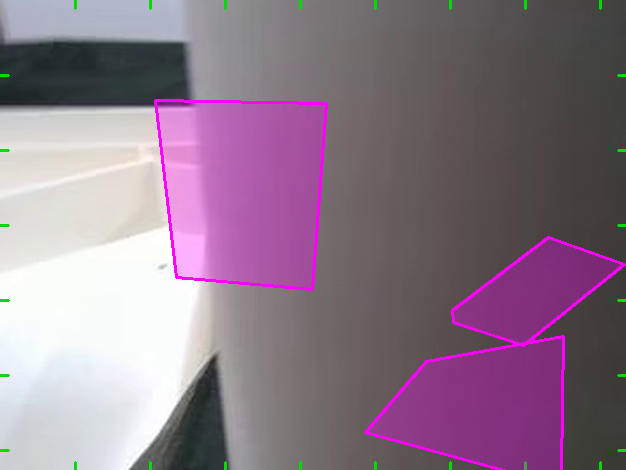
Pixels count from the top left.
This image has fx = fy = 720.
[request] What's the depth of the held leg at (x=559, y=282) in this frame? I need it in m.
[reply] The depth of the held leg at (x=559, y=282) is 0.051 m.
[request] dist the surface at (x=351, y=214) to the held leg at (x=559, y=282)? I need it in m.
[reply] The distance from the surface at (x=351, y=214) to the held leg at (x=559, y=282) is 0.016 m.
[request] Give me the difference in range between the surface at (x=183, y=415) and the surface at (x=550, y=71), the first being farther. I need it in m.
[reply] Behind the surface at (x=550, y=71), at a greater camera distance, sits the surface at (x=183, y=415), by 0.029 m.
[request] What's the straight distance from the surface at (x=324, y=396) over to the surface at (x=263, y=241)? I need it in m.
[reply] From the surface at (x=324, y=396) to the surface at (x=263, y=241) it is 0.014 m.
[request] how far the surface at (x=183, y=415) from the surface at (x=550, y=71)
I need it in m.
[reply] The direct distance between the surface at (x=183, y=415) and the surface at (x=550, y=71) works out to 0.051 m.
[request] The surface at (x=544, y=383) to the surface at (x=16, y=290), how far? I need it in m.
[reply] The surface at (x=544, y=383) and the surface at (x=16, y=290) are 0.297 m apart.
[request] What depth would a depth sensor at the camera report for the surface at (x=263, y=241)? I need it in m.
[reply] Along the camera's viewing axis, the surface at (x=263, y=241) is 0.062 m out.
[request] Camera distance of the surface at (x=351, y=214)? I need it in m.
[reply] In camera coordinates, the surface at (x=351, y=214) has a depth of 0.056 m.
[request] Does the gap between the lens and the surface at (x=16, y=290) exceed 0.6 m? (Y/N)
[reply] N.
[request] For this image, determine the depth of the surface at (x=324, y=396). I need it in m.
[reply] In this image, the depth of the surface at (x=324, y=396) is roughly 0.061 m.
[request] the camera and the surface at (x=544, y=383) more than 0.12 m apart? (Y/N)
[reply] N.
